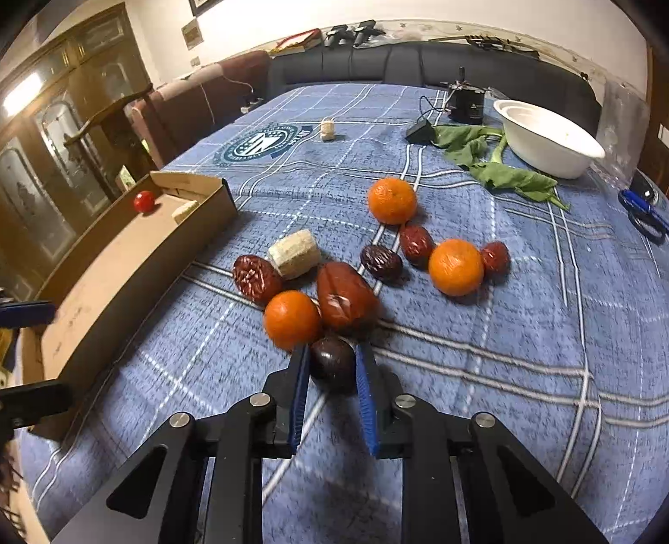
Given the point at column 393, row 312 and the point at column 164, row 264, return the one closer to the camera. Between the point at column 393, row 312 and the point at column 164, row 264, the one closer to the camera is the point at column 393, row 312.
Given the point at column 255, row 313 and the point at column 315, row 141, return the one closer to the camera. Between the point at column 255, row 313 and the point at column 315, row 141, the one closer to the camera is the point at column 255, row 313.
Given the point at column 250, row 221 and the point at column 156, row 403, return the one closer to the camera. Between the point at column 250, row 221 and the point at column 156, row 403, the one closer to the camera is the point at column 156, row 403.
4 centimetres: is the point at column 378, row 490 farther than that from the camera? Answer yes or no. Yes
